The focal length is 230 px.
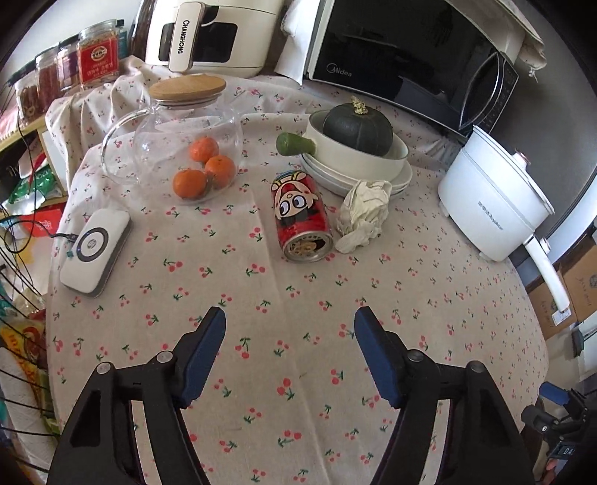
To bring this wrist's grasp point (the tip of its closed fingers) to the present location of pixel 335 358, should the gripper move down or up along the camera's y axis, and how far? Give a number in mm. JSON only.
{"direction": "down", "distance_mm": 55}

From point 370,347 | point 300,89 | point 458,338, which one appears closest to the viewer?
point 370,347

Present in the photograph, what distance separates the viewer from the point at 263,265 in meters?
0.212

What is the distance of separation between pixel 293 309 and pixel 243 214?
0.380 feet

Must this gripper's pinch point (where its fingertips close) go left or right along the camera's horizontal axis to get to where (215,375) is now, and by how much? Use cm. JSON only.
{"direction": "left", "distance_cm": 5.7}

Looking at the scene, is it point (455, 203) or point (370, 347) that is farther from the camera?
point (455, 203)

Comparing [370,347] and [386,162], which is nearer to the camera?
[370,347]

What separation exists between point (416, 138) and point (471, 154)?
145mm

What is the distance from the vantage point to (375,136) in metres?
0.252

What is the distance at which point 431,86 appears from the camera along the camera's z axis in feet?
0.875

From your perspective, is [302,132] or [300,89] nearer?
[300,89]

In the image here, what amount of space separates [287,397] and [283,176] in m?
0.208

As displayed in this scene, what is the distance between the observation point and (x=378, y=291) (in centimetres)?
22.3

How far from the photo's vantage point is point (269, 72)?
345mm

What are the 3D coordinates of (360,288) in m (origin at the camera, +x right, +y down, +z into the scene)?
(0.069, 0.037, 0.220)

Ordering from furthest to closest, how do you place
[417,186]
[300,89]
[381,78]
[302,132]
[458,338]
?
[417,186] → [302,132] → [300,89] → [381,78] → [458,338]

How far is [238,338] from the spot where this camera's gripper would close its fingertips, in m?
0.065

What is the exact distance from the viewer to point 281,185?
226 millimetres

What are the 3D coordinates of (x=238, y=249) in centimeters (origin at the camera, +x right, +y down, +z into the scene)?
(-5.1, -0.2, 21.6)

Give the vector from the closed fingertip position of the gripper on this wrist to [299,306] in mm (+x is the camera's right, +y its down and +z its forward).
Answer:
(7, 13, 65)

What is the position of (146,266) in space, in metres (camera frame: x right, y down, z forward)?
(-0.135, 0.014, 0.181)

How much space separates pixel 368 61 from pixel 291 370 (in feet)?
1.283

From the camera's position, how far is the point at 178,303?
172mm

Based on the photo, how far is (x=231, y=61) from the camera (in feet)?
0.881

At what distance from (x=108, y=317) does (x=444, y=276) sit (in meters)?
0.382

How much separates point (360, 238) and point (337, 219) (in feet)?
0.134

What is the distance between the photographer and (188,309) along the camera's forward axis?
0.171 metres
